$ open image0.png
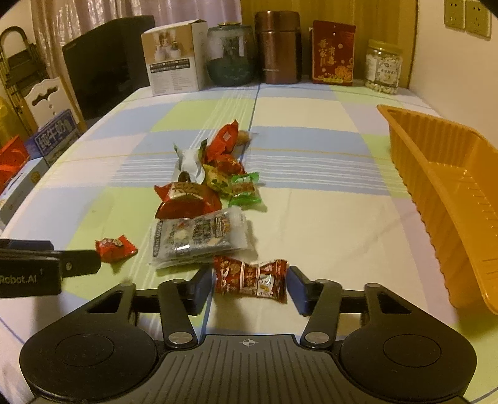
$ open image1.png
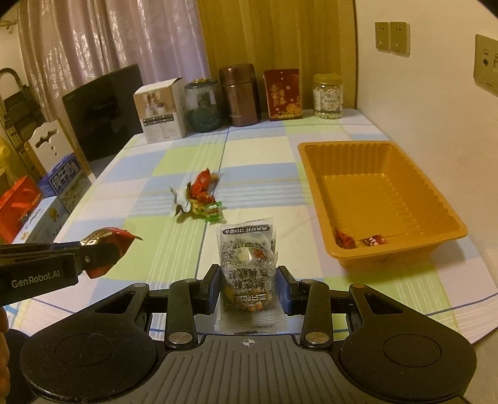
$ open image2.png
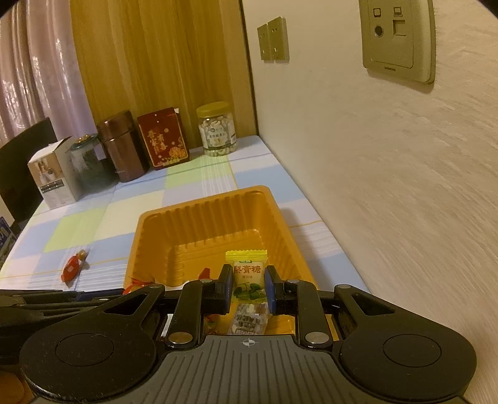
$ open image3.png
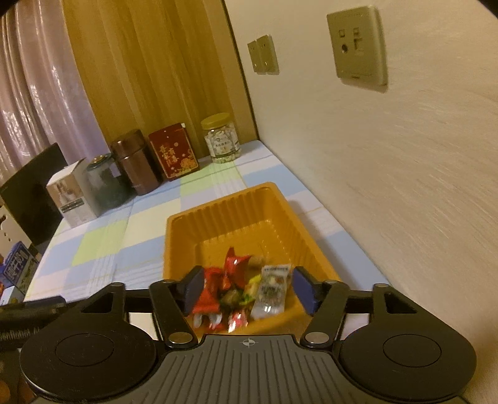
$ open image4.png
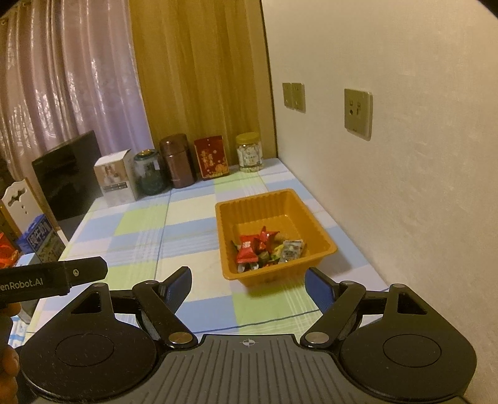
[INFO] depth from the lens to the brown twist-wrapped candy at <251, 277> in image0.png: 0.159m.
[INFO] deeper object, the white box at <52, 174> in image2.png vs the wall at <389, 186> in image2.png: The white box.
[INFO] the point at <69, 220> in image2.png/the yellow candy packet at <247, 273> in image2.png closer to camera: The yellow candy packet at <247, 273> in image2.png.
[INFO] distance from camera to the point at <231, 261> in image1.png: 0.142m.
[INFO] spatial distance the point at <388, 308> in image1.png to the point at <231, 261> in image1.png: 0.096m.
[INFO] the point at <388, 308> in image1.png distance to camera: 0.069m.
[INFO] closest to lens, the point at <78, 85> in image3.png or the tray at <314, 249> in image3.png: The tray at <314, 249> in image3.png.
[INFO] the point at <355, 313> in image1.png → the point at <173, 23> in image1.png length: 1.751m.
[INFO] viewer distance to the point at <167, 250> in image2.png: 0.369m.
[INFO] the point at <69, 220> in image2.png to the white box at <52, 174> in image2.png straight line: 0.159m.
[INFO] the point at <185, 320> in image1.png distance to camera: 0.066m.
